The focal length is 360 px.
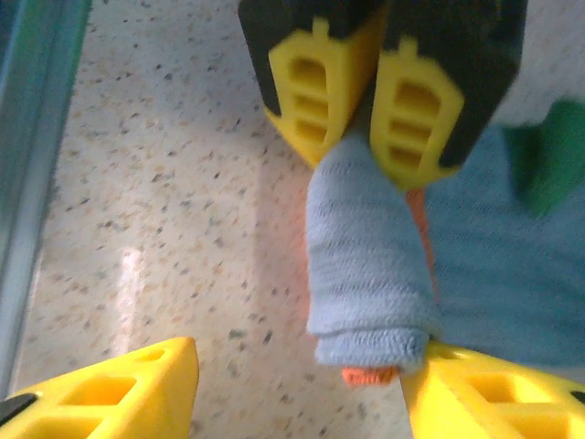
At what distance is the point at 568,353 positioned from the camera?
0.397 ft

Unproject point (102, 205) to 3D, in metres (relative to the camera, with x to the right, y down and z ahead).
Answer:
(-0.068, -0.006, 0.127)

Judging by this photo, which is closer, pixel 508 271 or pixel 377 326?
pixel 377 326

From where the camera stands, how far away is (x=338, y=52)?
7.6cm

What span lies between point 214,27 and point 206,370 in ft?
0.451

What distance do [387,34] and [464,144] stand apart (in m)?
0.032

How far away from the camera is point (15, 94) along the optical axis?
0.138 m

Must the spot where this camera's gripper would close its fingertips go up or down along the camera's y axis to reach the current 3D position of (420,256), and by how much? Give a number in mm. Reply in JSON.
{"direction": "up", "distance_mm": 26}

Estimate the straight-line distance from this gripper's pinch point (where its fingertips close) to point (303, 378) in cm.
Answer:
2.9

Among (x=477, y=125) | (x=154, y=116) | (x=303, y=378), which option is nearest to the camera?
(x=477, y=125)

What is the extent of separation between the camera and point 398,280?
8.5 centimetres

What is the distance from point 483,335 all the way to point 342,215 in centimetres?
6.8

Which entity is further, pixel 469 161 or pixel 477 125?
pixel 469 161

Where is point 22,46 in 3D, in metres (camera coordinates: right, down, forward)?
(-0.110, -0.072, 0.144)

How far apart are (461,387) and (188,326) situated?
0.085 meters

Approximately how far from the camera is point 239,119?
142mm

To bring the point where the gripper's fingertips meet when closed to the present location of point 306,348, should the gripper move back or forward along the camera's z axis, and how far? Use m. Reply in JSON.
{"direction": "forward", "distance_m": 0.026}

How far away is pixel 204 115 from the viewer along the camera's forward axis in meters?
0.141

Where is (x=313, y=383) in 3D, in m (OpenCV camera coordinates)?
(0.006, 0.052, 0.116)

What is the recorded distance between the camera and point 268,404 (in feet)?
0.372

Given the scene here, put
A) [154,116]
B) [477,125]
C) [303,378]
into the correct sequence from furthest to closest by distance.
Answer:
[154,116] > [303,378] > [477,125]

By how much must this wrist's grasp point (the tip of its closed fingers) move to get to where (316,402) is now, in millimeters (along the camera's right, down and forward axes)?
(6, 23, 22)

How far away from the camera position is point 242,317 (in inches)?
4.74

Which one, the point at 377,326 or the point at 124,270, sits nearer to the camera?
the point at 377,326

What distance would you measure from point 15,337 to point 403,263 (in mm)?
122

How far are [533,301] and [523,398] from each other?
0.229 ft

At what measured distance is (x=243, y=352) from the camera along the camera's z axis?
4.62 inches
